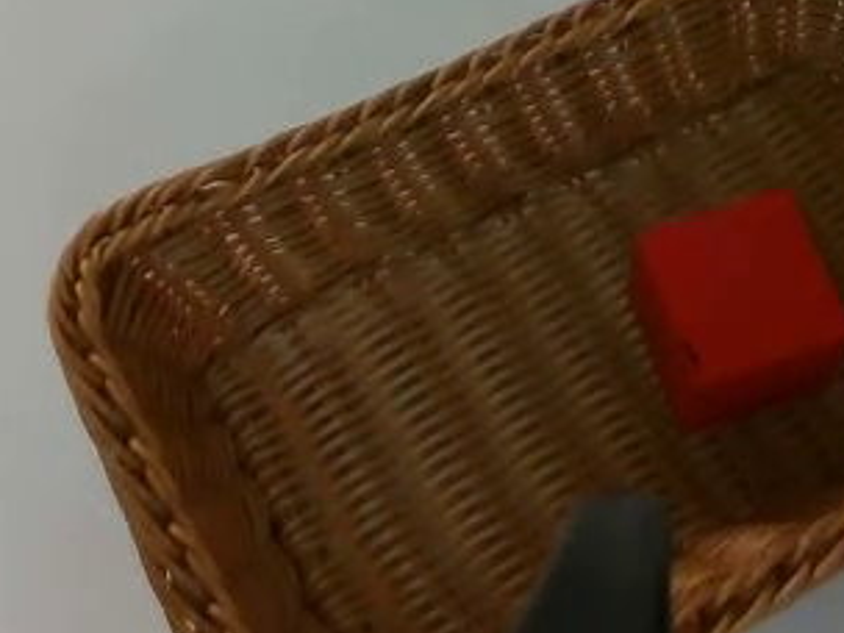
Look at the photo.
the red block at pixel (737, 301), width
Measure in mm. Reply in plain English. The true width of the red block at pixel (737, 301) is 56 millimeters.
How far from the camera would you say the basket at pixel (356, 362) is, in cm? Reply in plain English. The camera sees the basket at pixel (356, 362) at a depth of 51.7 centimeters.
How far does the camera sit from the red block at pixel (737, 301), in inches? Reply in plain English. The distance from the camera to the red block at pixel (737, 301) is 18.8 inches.
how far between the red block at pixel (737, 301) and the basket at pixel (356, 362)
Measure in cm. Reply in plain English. The 3D distance between the red block at pixel (737, 301) and the basket at pixel (356, 362) comes to 12.3 centimeters.
